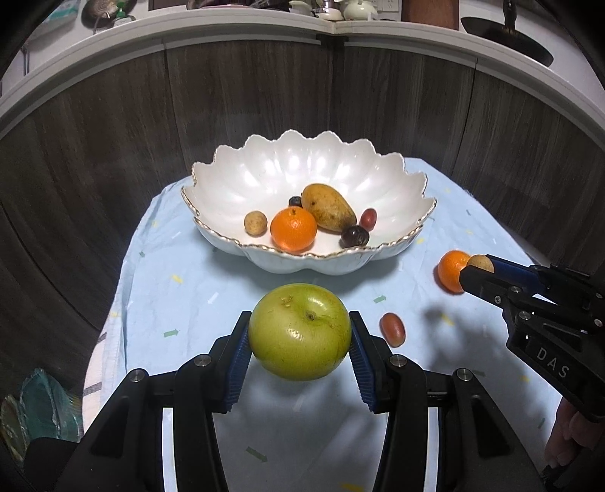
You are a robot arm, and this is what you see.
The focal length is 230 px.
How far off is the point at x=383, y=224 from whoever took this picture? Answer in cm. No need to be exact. Roughly 26 centimeters
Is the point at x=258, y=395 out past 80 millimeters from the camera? Yes
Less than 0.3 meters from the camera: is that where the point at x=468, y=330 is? Yes
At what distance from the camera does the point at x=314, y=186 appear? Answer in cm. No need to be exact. Roughly 26 centimeters
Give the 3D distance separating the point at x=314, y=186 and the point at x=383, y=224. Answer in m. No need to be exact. Roughly 0.09 meters
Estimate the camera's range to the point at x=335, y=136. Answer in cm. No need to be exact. Roughly 34 centimeters
